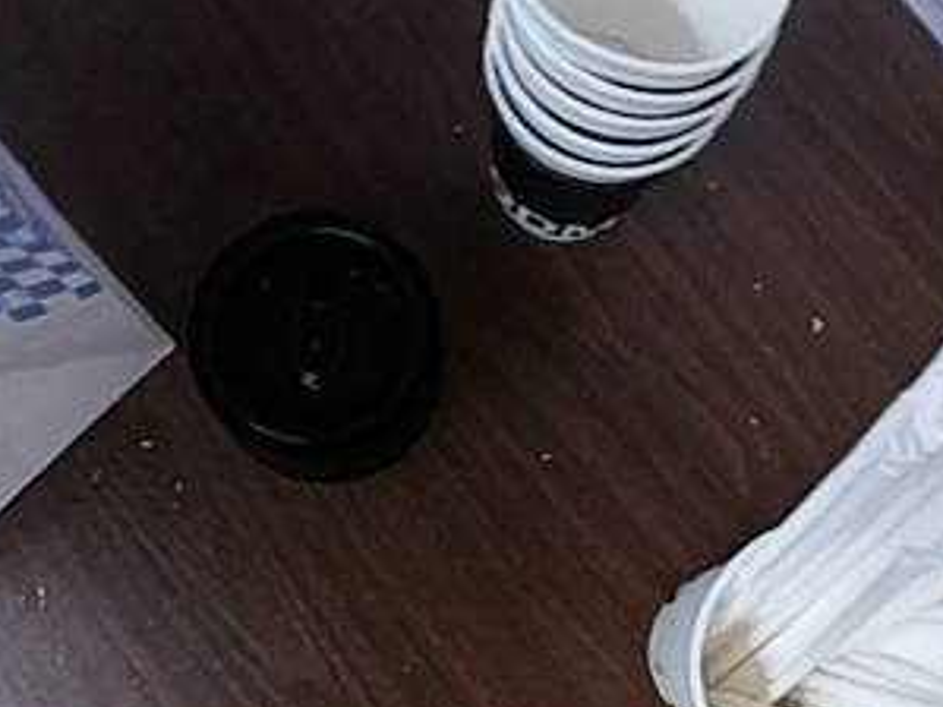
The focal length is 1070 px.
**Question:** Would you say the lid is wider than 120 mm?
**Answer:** No

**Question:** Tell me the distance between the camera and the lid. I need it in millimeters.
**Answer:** 384 mm

